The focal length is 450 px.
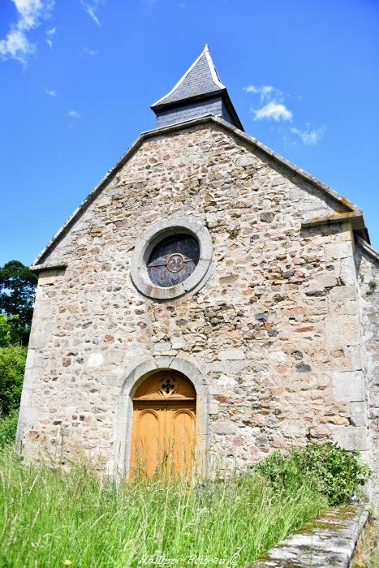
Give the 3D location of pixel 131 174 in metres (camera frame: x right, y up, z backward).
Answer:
(-1.13, 2.12, -8.82)

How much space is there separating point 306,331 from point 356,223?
175cm

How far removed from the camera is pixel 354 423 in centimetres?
569

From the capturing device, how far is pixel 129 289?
7.88m

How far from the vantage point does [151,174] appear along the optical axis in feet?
28.2

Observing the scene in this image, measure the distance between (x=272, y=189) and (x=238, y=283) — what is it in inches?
63.6

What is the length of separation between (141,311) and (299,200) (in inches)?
122

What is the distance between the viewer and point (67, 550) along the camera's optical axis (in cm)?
240

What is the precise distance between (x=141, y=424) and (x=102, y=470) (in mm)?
875

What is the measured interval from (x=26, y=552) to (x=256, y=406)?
4.39 metres

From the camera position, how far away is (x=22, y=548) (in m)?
2.21

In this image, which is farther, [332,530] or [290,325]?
[290,325]

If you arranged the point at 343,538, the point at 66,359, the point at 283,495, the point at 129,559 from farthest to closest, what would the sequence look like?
1. the point at 66,359
2. the point at 283,495
3. the point at 343,538
4. the point at 129,559

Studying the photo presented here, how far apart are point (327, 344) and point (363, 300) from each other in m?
1.05

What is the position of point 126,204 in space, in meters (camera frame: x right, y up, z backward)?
(-1.20, 1.51, -8.62)

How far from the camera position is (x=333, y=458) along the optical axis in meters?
5.50

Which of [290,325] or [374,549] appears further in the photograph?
[290,325]

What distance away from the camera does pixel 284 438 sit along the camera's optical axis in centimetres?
604

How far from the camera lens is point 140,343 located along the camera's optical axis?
7.44m

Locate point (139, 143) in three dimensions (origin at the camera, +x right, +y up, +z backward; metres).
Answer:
(-0.97, 2.76, -8.92)

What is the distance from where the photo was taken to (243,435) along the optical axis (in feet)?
20.6

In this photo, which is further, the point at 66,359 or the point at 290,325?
the point at 66,359

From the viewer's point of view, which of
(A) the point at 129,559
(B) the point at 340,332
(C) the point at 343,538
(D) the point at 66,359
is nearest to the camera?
(A) the point at 129,559
